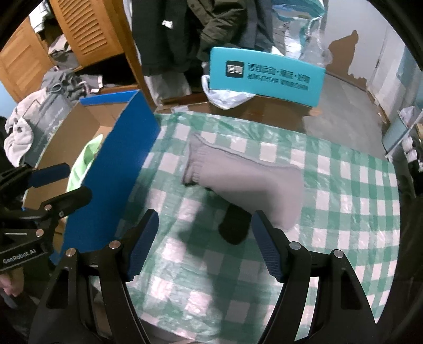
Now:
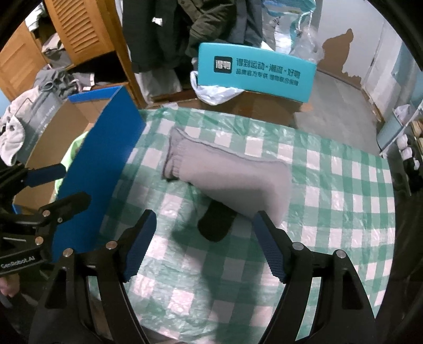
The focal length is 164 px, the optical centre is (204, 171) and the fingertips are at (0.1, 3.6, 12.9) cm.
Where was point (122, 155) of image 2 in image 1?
[137, 159]
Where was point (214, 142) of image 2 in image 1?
[230, 148]
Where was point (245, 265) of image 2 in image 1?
[261, 266]
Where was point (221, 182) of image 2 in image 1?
[238, 187]
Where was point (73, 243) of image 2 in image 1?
[84, 244]
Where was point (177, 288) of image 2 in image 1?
[194, 290]
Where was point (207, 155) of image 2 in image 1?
[225, 160]
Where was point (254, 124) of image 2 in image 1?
[268, 130]
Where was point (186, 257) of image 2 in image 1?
[204, 259]
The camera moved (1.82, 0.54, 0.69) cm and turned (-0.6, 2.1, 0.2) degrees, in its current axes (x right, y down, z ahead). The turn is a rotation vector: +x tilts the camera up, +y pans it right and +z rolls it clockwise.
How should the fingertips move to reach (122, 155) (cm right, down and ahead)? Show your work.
Same point in image 1: (137, 159)
Lens distortion: small
Corrected for the turn = (137, 159) rotated by (0.6, -2.1, -0.2) degrees = (130, 157)
Shift in x = 130 − 122 = 8 px, too small to triangulate
Depth by eye ≈ 26.9 cm
Right of the camera ≈ -15.1 cm
Down from the camera ≈ -2.8 cm
Offset = (right, down, depth) − fingertips = (-15.1, -2.8, 26.9) − (0.1, 3.6, 12.9) = (-15.2, -6.4, 14.0) cm
Between the fingers? no
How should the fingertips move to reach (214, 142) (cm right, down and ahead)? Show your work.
Same point in image 1: (230, 148)
Lens distortion: small
Corrected for the turn = (230, 148) rotated by (0.6, -2.1, -0.2) degrees = (224, 146)
Shift in x = 224 − 214 = 10 px
Pixels from centre = 224 − 204 = 20 px
Depth = (focal length × move right − pixels from centre × move ahead) ÷ shift = (164 × 1.82 − 20 × 0.69) ÷ 10 = (298.48 − 13.8) ÷ 10 = 284.68 ÷ 10 = 28.5 cm
Right of the camera = (x − centre x) × depth ÷ focal length = (214 − 204) × 28.5 ÷ 164 = 1.7 cm
Down from the camera = (y − centre y) × depth ÷ focal length = (142 − 171) × 28.5 ÷ 164 = -5.0 cm
Offset = (right, down, depth) − fingertips = (1.7, -5.0, 28.5) − (0.1, 3.6, 12.9) = (1.6, -8.6, 15.6) cm
Between the fingers? no
